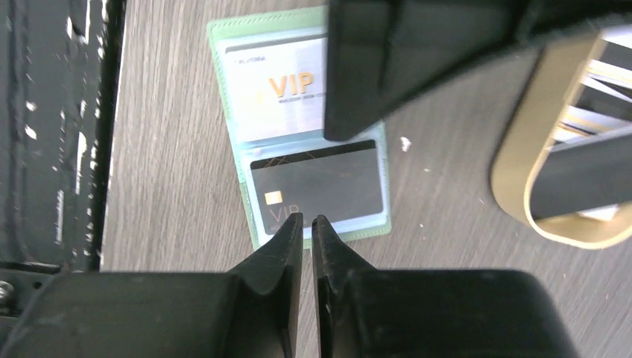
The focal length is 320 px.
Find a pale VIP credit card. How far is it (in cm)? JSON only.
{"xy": [273, 68], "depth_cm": 19.2}
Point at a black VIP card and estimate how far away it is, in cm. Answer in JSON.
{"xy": [319, 182], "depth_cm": 22.0}
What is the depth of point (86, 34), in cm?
18.4
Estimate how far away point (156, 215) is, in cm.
22.2
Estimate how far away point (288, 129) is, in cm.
20.6
